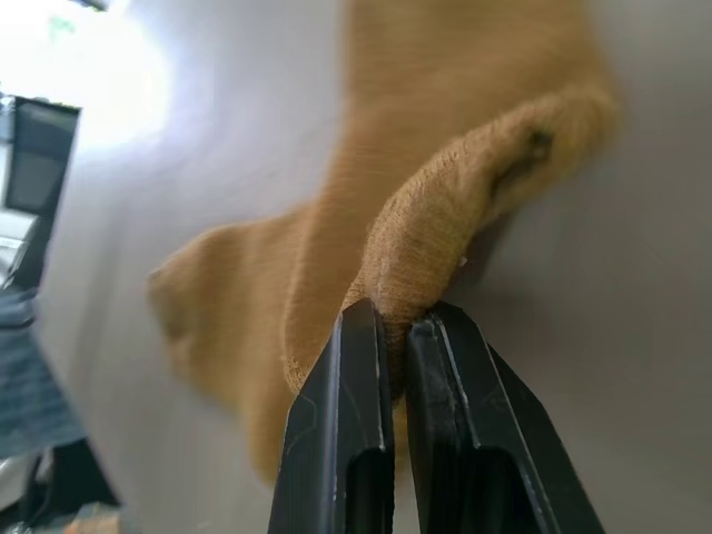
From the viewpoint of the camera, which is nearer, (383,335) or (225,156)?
(383,335)

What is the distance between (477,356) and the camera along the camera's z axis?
0.07 meters

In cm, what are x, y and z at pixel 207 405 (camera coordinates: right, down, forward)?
(-7.0, 6.8, 21.5)

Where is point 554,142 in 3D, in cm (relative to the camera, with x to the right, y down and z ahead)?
(3.6, -2.2, 7.7)

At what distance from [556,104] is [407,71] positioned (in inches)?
2.09

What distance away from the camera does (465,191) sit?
78 millimetres

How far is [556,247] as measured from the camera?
0.09 meters

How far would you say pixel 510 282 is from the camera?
0.10m

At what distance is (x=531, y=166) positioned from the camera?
0.08m

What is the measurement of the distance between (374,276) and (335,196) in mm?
44

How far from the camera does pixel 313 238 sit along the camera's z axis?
123mm

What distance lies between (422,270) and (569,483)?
0.129 feet

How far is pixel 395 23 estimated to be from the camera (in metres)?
0.13

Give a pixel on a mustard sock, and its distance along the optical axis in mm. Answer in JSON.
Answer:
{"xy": [445, 189], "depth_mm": 79}

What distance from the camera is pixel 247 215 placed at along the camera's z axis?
0.706ft

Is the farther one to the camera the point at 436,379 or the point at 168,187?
the point at 168,187

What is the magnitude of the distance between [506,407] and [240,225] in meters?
0.16

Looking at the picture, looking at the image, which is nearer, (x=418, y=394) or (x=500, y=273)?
(x=418, y=394)
